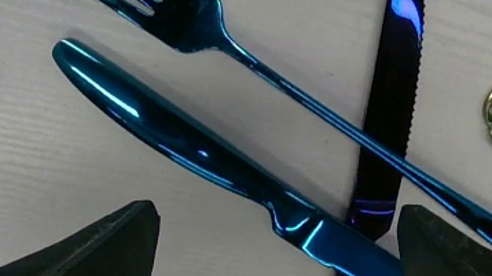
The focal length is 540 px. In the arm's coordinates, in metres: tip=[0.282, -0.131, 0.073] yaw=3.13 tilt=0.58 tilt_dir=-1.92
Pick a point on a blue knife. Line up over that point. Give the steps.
Blue knife: at (193, 151)
Spot straight below the gripper: (250, 148)
Gap right in the picture ≈ -0.022 m
Gap up in the picture ≈ 0.001 m
Picture right, in the arm's axes = (cos(yaw), sin(yaw)) = (cos(3.13), sin(3.13)) = (-1.000, 0.012)
Picture up, in the arm's axes = (-sin(yaw), cos(yaw)) = (-0.012, -1.000)
Move = gap right * picture right + gap up * picture up = -0.022 * (-1.000, 0.012) + 0.001 * (-0.012, -1.000) = (0.022, -0.001) m
New position = tip + move = (0.282, -0.131) + (0.022, -0.001) = (0.304, -0.132) m
Length of the move = sqrt(0.022^2 + (-0.001)^2) = 0.022 m
Lined up before moving (within 0.02 m)? 0.022 >= 0.02, so no
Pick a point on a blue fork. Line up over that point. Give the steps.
Blue fork: at (193, 21)
Spot straight below the gripper: (250, 148)
Gap right in the picture ≈ -0.019 m
Gap up in the picture ≈ 0.047 m
Picture right, in the arm's axes = (cos(yaw), sin(yaw)) = (cos(3.13), sin(3.13)) = (-1.000, 0.012)
Picture up, in the arm's axes = (-sin(yaw), cos(yaw)) = (-0.012, -1.000)
Move = gap right * picture right + gap up * picture up = -0.019 * (-1.000, 0.012) + 0.047 * (-0.012, -1.000) = (0.018, -0.047) m
New position = tip + move = (0.282, -0.131) + (0.018, -0.047) = (0.300, -0.178) m
Length of the move = sqrt(0.018^2 + (-0.047)^2) = 0.050 m
Lined up before moving (within 0.02 m)? 0.050 >= 0.02, so no
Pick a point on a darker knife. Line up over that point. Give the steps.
Darker knife: at (393, 89)
Spot straight below the gripper: (250, 148)
Gap right in the picture ≈ 0.054 m
Gap up in the picture ≈ 0.021 m
Picture right, in the arm's axes = (cos(yaw), sin(yaw)) = (cos(3.13), sin(3.13)) = (-1.000, 0.012)
Picture up, in the arm's axes = (-sin(yaw), cos(yaw)) = (-0.012, -1.000)
Move = gap right * picture right + gap up * picture up = 0.054 * (-1.000, 0.012) + 0.021 * (-0.012, -1.000) = (-0.054, -0.020) m
New position = tip + move = (0.282, -0.131) + (-0.054, -0.020) = (0.228, -0.151) m
Length of the move = sqrt((-0.054)^2 + (-0.020)^2) = 0.058 m
Lined up before moving (within 0.02 m)? 0.058 >= 0.02, so no
